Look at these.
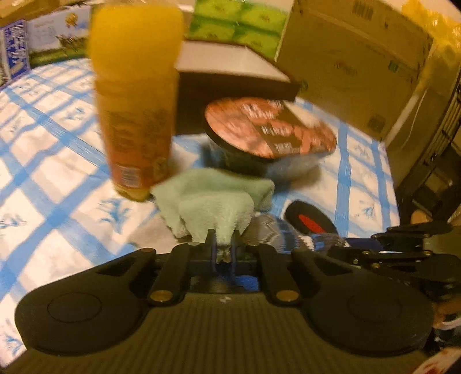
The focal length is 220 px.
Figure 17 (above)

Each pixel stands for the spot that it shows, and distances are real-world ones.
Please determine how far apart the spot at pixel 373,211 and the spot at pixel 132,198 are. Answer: approximately 410 mm
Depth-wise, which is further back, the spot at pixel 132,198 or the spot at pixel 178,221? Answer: the spot at pixel 132,198
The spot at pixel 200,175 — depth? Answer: approximately 264 mm
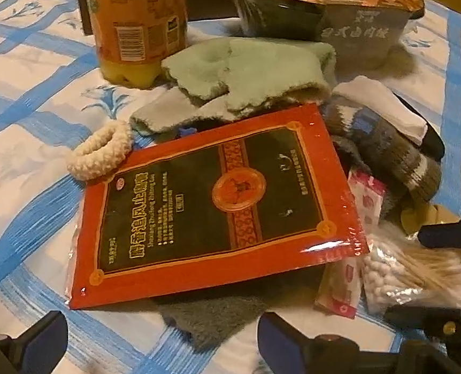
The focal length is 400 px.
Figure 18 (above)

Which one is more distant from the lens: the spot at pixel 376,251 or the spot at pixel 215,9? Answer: the spot at pixel 215,9
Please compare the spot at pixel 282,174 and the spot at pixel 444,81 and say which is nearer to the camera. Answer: the spot at pixel 282,174
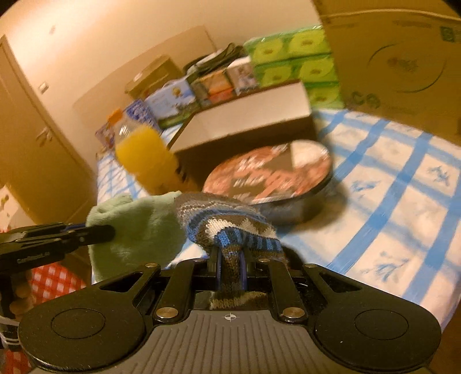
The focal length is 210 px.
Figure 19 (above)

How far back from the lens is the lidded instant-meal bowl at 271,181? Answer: approximately 307 mm
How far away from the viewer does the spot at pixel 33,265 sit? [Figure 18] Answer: approximately 217 mm
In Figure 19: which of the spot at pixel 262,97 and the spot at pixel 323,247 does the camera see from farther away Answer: the spot at pixel 262,97
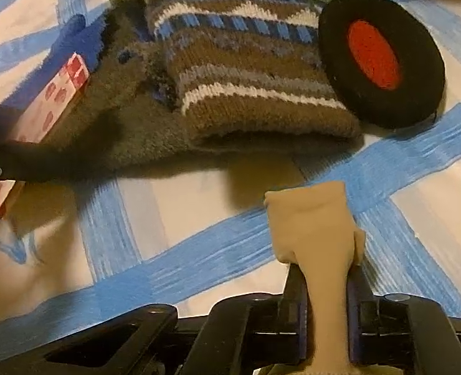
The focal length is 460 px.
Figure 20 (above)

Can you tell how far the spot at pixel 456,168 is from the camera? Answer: approximately 199 mm
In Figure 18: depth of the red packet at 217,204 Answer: approximately 222 mm
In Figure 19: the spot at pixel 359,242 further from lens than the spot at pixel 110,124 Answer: no
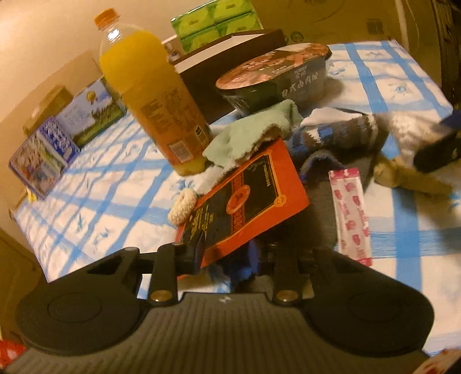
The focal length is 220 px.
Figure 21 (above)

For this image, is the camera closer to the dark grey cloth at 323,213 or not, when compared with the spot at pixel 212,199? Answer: yes
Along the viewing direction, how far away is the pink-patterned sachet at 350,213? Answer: approximately 163 mm
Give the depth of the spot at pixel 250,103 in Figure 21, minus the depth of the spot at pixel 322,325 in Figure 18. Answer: 79 mm
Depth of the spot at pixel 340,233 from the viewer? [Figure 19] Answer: approximately 292 mm
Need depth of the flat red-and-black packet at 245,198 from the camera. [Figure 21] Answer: approximately 171 mm
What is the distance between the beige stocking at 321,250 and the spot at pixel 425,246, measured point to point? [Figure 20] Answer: approximately 72 mm
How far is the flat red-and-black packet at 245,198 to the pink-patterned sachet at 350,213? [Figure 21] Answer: approximately 94 mm
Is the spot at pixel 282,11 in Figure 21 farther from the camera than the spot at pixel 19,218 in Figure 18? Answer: yes
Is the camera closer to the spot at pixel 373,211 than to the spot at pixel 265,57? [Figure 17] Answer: yes
